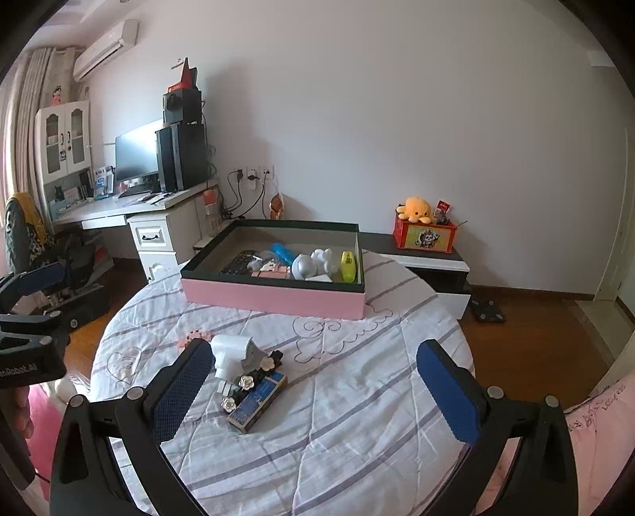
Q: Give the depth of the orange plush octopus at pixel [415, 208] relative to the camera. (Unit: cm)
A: about 113.5 centimetres
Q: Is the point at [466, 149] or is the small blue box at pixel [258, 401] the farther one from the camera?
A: the point at [466, 149]
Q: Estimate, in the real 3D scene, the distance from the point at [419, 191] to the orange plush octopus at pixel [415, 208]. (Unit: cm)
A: about 21.0 centimetres
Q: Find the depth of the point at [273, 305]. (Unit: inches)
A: about 13.3 inches
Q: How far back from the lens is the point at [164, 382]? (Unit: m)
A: about 0.069 metres
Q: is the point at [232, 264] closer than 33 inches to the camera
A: yes
